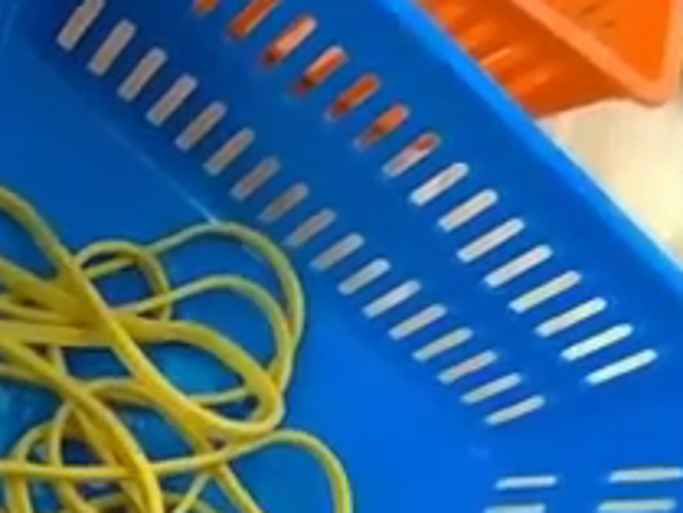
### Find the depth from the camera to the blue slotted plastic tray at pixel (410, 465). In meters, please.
0.211 m

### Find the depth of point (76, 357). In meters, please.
0.175 m

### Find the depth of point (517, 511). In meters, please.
0.208 m

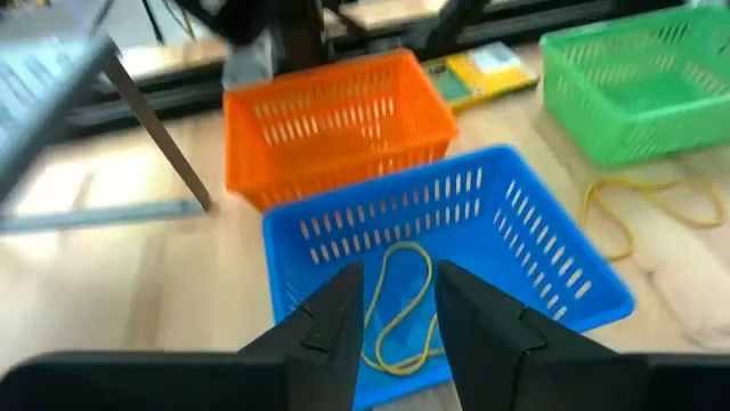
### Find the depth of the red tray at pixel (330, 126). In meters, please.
0.325 m

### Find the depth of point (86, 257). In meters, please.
0.275 m

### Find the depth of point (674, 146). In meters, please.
0.264 m

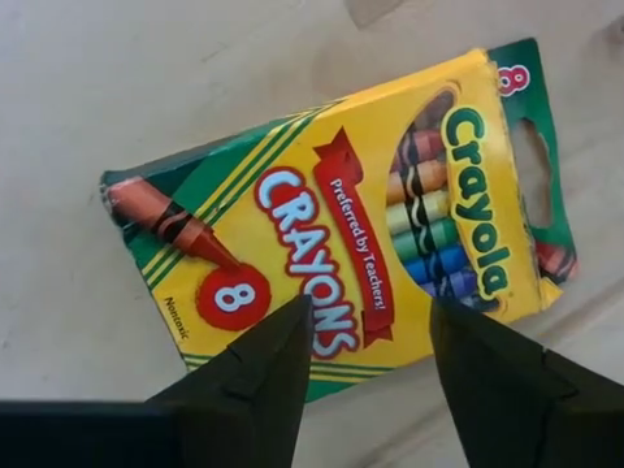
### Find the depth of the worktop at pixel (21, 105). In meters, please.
0.099 m

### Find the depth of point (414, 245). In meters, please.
0.105 m

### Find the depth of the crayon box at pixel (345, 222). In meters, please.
0.102 m

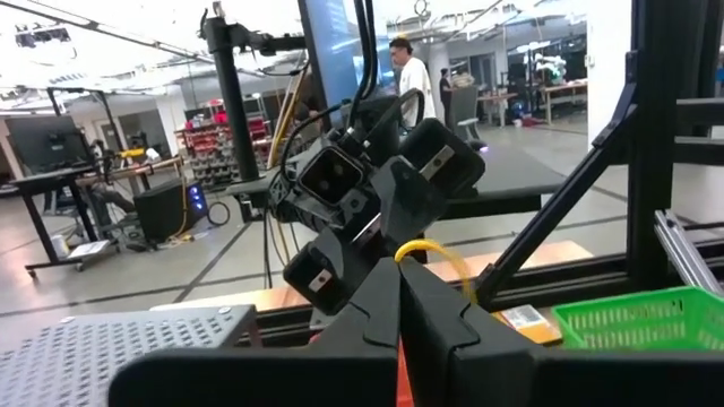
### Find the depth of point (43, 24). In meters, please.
4.078 m

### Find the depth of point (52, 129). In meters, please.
3.450 m

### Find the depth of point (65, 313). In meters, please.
2.723 m

